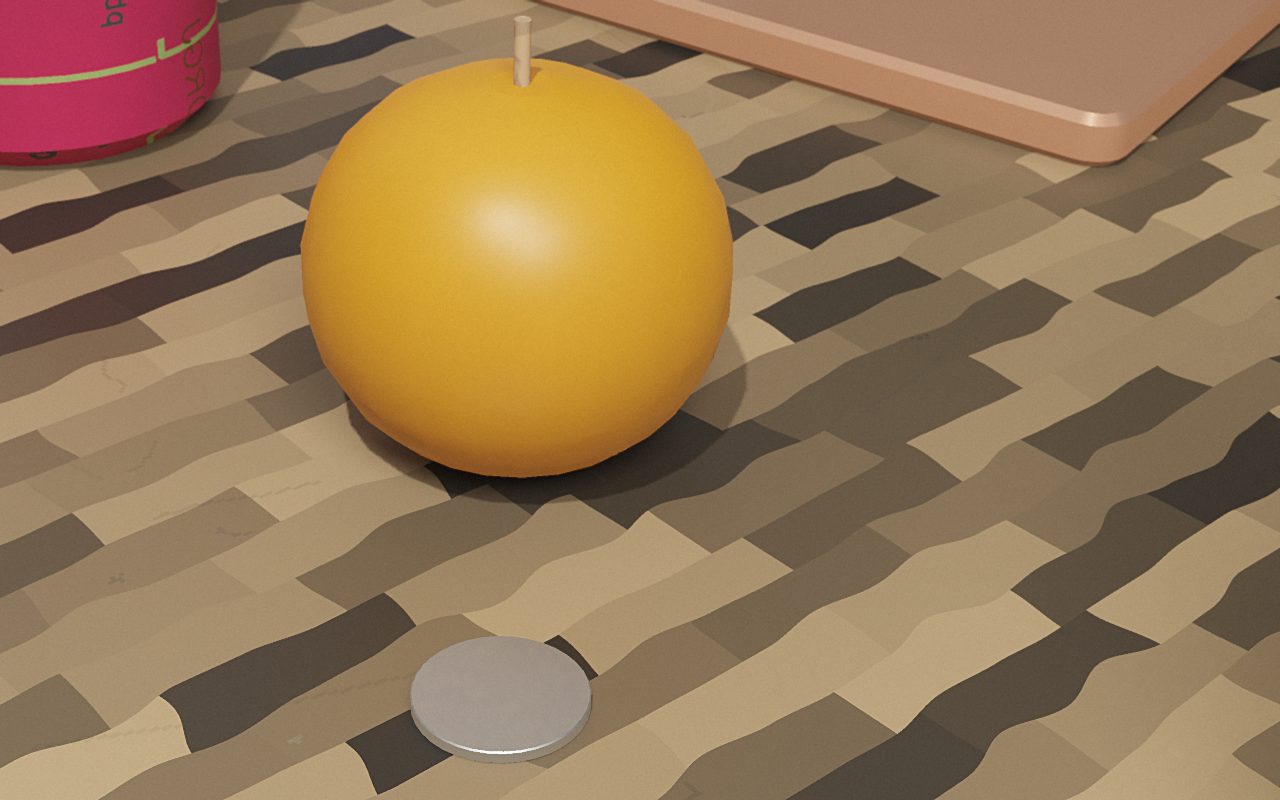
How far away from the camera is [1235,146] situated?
0.458 metres

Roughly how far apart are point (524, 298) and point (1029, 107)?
0.182 metres

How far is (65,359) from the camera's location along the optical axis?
36.2cm

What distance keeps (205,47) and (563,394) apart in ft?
0.544

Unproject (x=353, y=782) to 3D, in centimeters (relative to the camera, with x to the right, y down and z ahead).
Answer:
(-3.7, 5.0, 27.6)

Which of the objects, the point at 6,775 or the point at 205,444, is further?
the point at 205,444

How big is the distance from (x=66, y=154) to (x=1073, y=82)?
0.210 meters

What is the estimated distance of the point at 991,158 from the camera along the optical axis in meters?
0.447

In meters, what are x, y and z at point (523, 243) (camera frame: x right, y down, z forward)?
(-0.016, -0.022, 0.299)

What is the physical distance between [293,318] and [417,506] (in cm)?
6.3

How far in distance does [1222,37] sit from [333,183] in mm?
248

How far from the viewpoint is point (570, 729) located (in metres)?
0.284

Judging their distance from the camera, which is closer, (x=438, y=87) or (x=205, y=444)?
(x=438, y=87)

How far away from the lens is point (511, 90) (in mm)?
314

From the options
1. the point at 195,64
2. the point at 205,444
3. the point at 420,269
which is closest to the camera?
the point at 420,269

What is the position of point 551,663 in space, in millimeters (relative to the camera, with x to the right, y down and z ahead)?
(-12, 37, 296)

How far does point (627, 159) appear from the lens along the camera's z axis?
30.8 cm

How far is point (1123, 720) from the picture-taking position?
0.294m

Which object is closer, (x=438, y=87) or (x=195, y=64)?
(x=438, y=87)

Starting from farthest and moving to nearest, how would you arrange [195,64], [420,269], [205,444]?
[195,64]
[205,444]
[420,269]

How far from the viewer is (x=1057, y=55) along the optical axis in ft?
1.527

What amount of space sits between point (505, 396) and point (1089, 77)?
0.202 metres

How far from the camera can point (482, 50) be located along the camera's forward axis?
48.4cm
